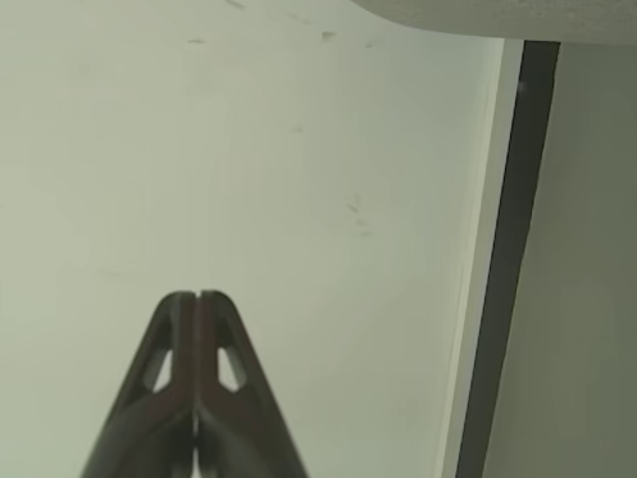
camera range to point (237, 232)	26.4 inches
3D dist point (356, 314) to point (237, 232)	7.0 inches
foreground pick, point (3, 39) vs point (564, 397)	point (3, 39)
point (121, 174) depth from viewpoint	24.3 inches
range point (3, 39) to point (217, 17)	7.8 inches
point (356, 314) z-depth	29.3 inches
